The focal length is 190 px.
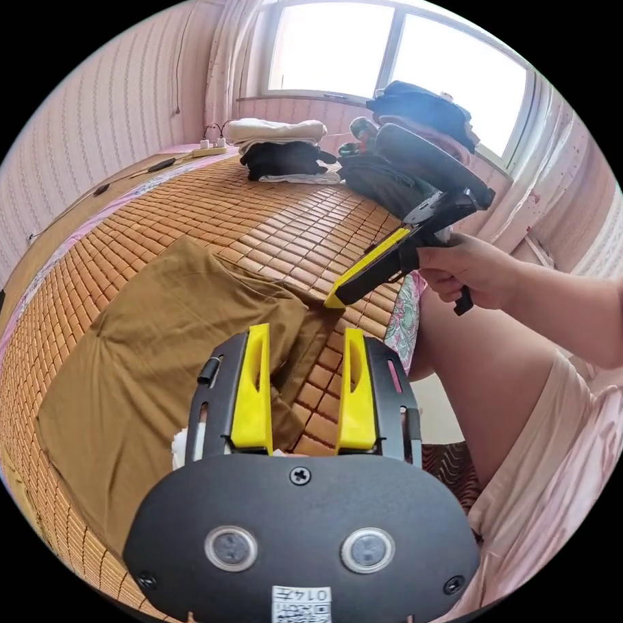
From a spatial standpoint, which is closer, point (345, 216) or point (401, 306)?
point (401, 306)

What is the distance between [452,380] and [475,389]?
45mm

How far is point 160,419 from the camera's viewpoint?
0.487 feet

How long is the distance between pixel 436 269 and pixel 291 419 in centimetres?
20.7

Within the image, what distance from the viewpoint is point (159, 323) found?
212 millimetres

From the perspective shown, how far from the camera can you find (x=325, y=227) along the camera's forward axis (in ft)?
1.262

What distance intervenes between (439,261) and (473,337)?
0.152 meters

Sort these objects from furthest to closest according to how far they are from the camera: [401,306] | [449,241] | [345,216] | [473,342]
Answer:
[345,216], [401,306], [473,342], [449,241]

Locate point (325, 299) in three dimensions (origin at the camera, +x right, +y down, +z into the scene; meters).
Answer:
(0.019, -0.017, 0.271)

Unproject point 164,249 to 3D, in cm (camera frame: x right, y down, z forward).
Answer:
(-28.2, -12.5, 29.8)

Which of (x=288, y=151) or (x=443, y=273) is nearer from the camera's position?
(x=443, y=273)

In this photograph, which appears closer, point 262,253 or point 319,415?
point 319,415

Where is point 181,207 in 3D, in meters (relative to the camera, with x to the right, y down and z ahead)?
(-0.337, -0.279, 0.397)

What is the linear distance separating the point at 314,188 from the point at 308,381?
0.542 m

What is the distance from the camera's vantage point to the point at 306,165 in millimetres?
510

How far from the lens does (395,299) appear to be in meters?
0.304

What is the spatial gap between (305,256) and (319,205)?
0.713ft

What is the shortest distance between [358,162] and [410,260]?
0.543 meters

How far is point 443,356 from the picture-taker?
0.253 metres

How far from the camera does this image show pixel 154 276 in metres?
0.256

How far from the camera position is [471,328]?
0.221m

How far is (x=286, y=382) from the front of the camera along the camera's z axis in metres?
0.195

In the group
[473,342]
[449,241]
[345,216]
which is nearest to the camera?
[449,241]
